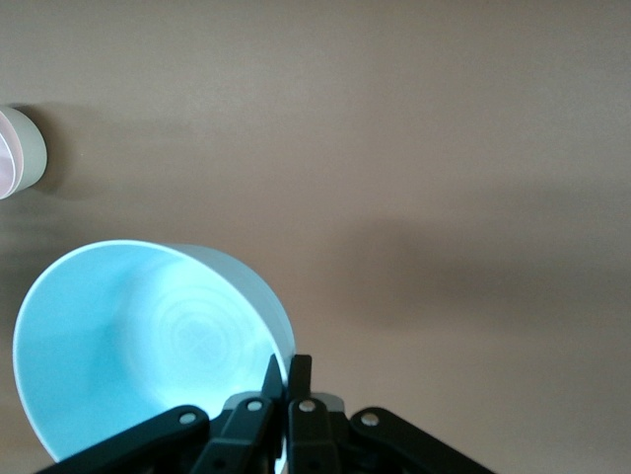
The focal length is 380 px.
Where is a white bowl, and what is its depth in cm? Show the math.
Pixel: (36, 159)
Edges: (23, 114), (23, 190)
Size in the image = 190 - 114 = 76 px
True size ~ 9.2 cm
Distance = focal length * true size / size in the image = 380 * 9.2 / 76 = 46.0 cm
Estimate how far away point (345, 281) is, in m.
0.450
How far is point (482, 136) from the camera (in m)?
0.384
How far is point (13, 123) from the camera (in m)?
0.434
